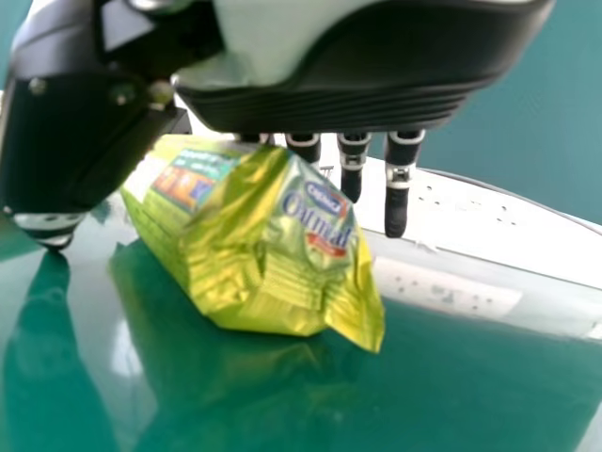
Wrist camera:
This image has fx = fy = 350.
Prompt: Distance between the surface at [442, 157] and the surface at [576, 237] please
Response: 225 millimetres

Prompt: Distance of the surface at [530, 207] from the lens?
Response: 453 millimetres

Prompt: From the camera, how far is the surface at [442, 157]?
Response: 504 millimetres

